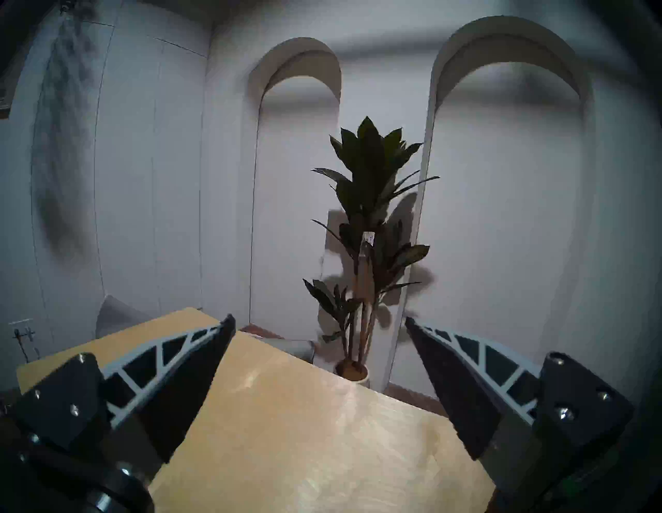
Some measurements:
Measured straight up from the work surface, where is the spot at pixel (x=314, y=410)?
0.0 in
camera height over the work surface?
17.5 in
